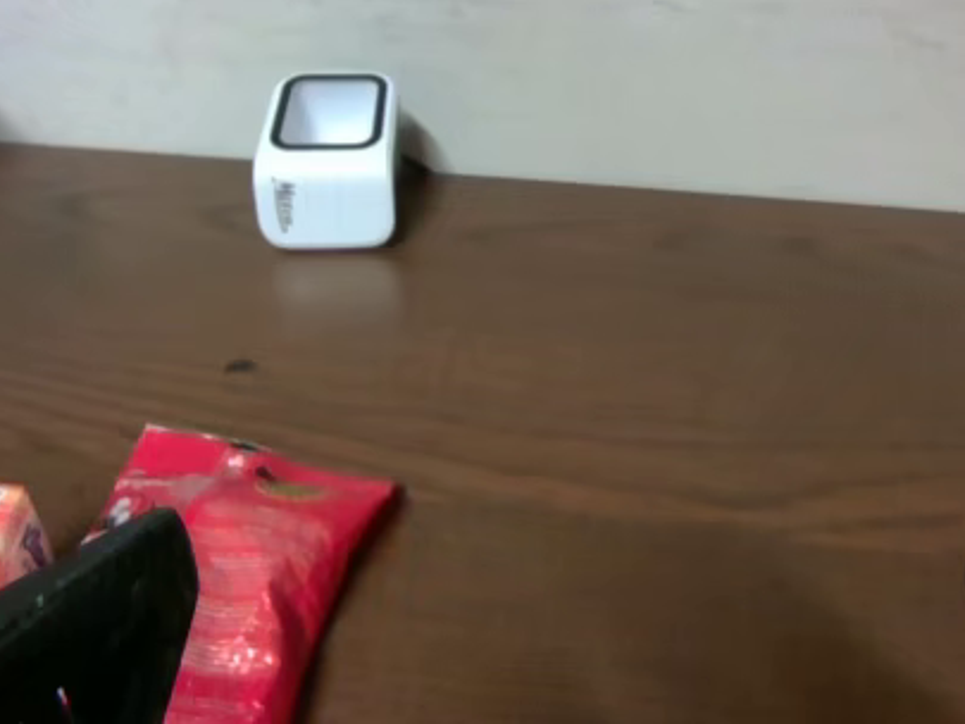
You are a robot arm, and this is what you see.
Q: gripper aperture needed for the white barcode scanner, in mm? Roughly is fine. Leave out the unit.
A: 88
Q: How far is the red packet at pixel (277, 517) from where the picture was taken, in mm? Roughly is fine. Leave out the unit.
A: 268
